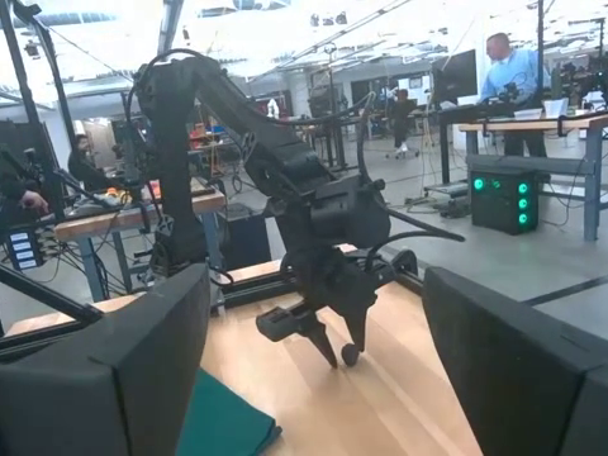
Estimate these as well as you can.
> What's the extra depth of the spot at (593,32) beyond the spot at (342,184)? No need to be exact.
3.2 m
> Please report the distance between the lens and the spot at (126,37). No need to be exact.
4.4 m
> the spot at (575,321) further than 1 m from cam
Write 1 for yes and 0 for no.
1
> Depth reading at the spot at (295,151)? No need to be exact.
0.5 m
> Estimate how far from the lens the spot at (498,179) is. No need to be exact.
3.3 m
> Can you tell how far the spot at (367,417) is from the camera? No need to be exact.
0.4 m
